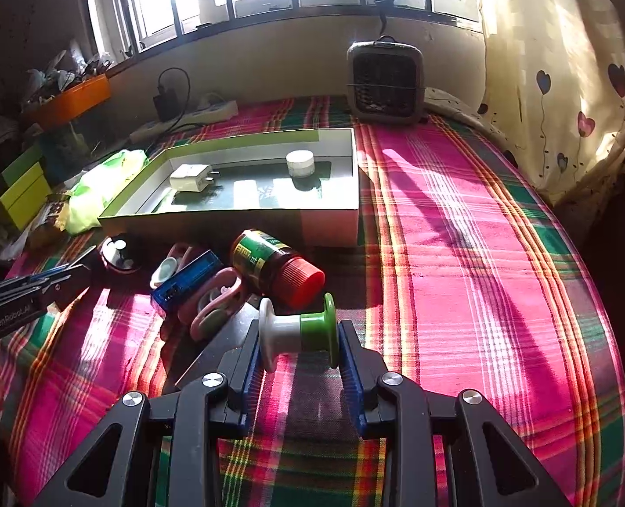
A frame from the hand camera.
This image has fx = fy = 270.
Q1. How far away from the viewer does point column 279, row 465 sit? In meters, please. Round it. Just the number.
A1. 0.10

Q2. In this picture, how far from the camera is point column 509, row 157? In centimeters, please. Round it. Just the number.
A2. 37

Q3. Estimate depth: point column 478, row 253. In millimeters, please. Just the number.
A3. 181

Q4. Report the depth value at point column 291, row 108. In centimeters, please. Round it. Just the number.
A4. 48

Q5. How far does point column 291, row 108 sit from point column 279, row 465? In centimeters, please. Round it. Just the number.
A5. 54

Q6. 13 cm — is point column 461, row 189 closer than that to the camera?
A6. no

